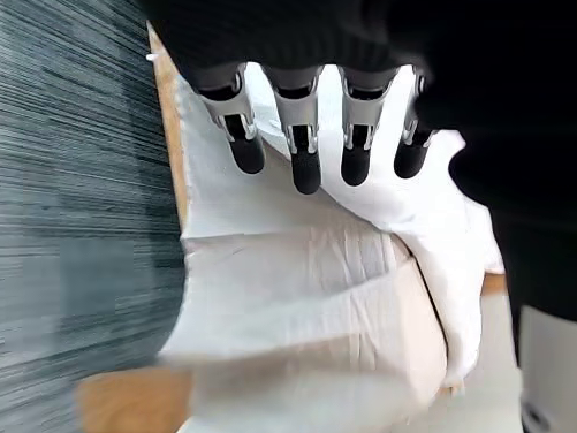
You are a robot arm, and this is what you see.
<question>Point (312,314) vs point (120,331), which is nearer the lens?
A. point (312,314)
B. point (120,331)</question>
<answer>A</answer>
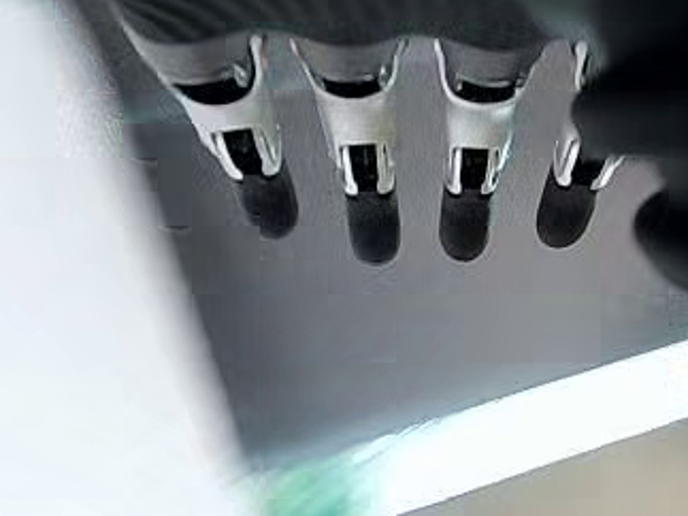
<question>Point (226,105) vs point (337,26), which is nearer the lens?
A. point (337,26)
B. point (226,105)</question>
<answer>A</answer>
